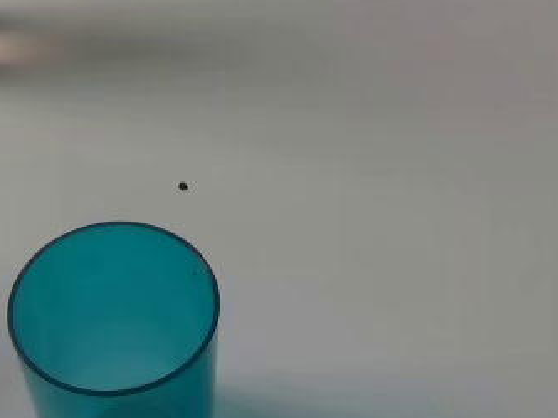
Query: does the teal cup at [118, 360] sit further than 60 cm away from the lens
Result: nope
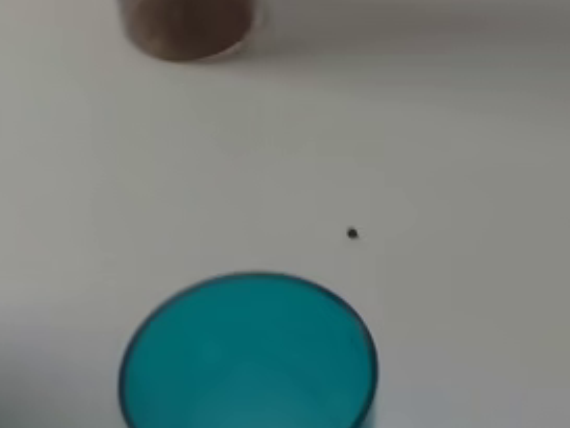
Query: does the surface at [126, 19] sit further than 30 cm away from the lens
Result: yep
